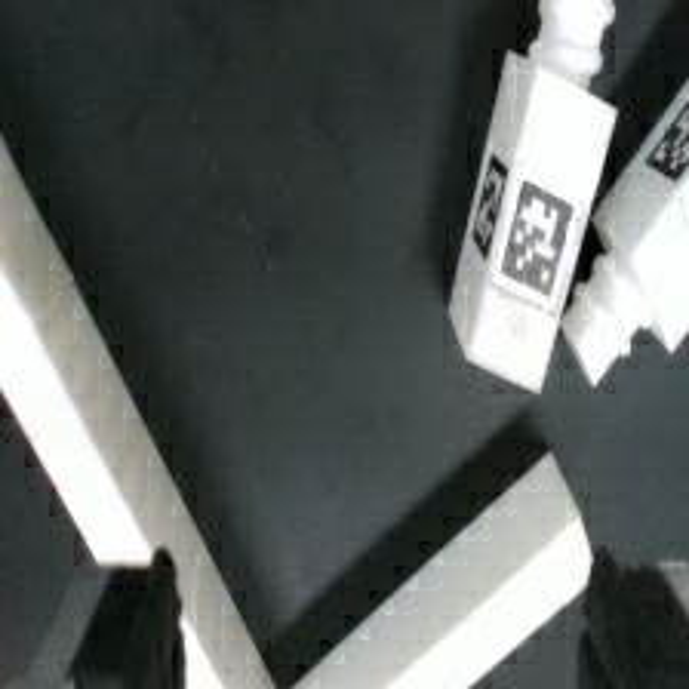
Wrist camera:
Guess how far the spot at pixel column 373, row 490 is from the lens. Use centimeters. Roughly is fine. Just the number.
23
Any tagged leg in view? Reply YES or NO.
YES
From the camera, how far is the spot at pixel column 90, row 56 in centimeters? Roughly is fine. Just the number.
18
